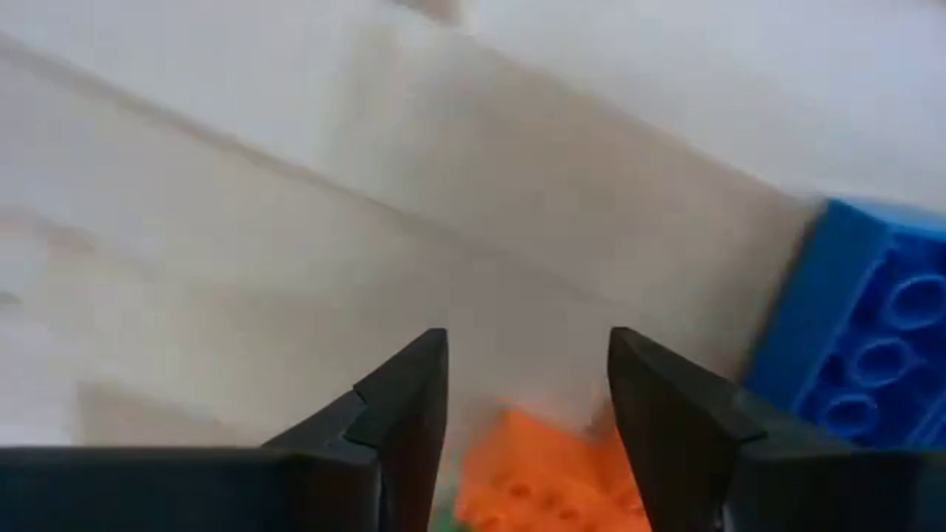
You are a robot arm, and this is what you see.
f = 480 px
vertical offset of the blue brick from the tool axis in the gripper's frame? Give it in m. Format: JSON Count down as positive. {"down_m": 0.003}
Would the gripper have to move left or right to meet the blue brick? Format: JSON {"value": "right"}
